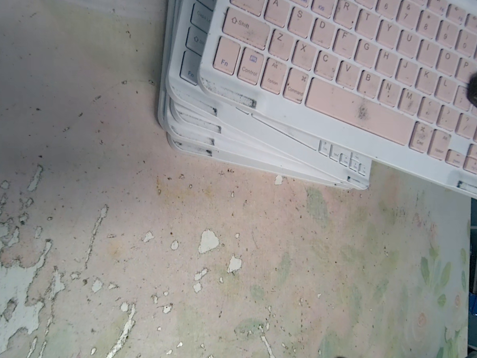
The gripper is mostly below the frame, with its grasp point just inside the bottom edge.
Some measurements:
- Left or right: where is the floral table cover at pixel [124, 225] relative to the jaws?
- Left
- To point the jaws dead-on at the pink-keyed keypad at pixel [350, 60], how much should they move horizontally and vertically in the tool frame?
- 3.7 inches to the right / 3.5 inches up
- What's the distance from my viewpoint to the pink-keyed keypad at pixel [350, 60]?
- 7.0 inches
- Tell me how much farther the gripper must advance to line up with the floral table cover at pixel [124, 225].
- 4.1 inches
